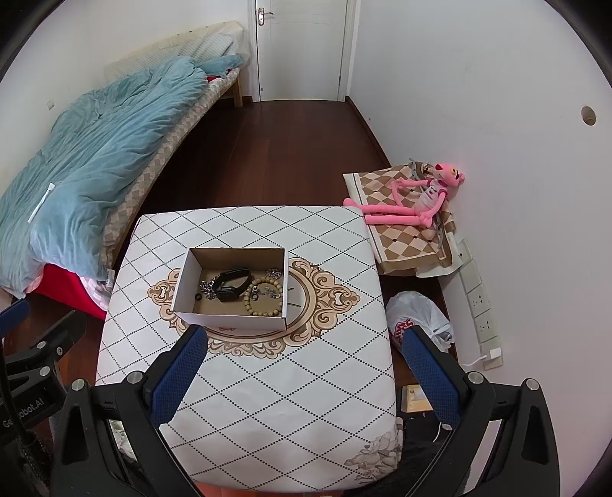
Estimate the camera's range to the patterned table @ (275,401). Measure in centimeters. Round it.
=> Roughly 32 centimeters.
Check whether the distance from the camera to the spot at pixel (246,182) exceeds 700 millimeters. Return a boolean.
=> True
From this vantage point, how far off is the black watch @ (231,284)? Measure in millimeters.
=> Roughly 421 millimeters.
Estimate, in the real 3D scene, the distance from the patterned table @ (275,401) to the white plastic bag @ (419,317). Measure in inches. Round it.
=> Roughly 23 inches.
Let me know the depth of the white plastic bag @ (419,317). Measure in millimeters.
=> Roughly 702 millimeters.
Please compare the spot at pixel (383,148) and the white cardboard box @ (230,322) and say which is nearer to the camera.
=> The white cardboard box @ (230,322).
